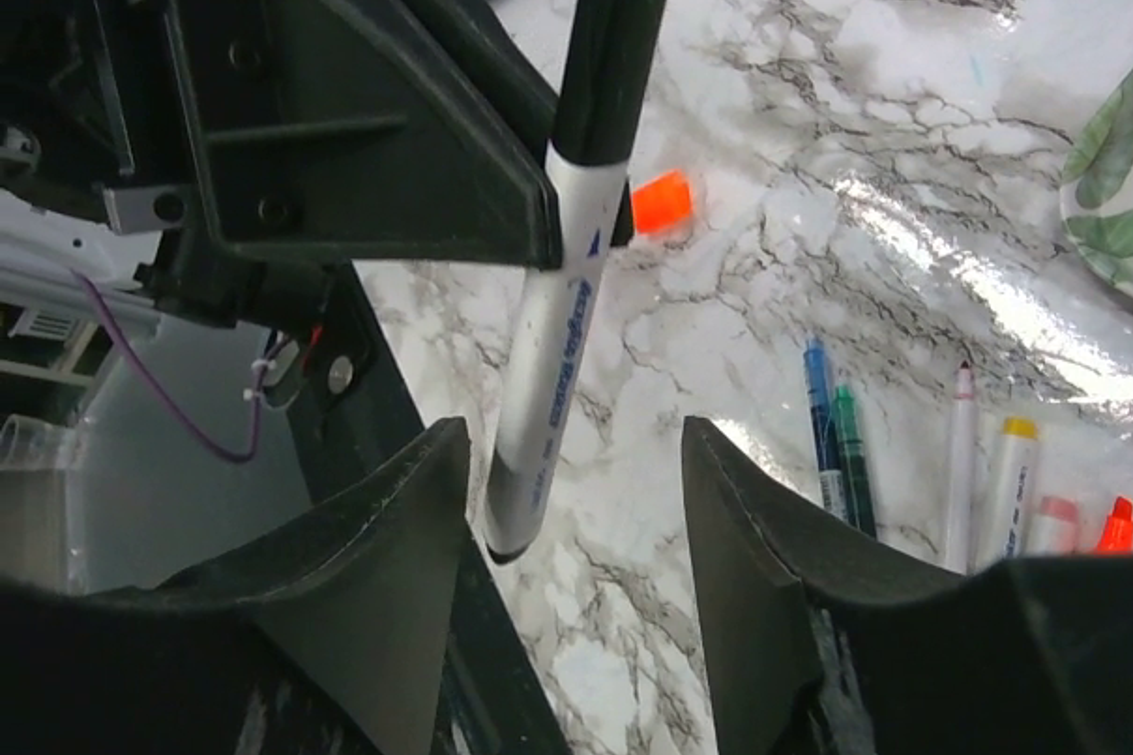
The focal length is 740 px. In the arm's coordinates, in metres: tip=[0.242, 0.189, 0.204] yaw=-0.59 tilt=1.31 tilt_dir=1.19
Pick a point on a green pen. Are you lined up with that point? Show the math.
Green pen: at (854, 469)
Spot straight below the gripper: (574, 434)
Gap right in the image ≈ -0.006 m (measured in the arm's xy plane; from this camera angle, the point appears right of the landing spot)
Gap up in the image ≈ 0.020 m (measured in the arm's xy plane; from this camera angle, the point appears below the landing spot)
Image right, in the arm's axes = (cos(yaw), sin(yaw)) = (cos(-0.59), sin(-0.59)) = (0.831, -0.556)
Image up, in the arm's axes = (-sin(yaw), cos(yaw)) = (0.556, 0.831)
Move = gap right × image right + gap up × image up = -0.006 × (0.831, -0.556) + 0.020 × (0.556, 0.831) = (0.006, 0.020) m
Goal = tip + move = (0.242, 0.189) + (0.006, 0.020) = (0.248, 0.209) m
Distance to move = √(0.006² + 0.020²) = 0.021 m
Lined up (within 0.02 m)? 0.021 ≥ 0.02, so no
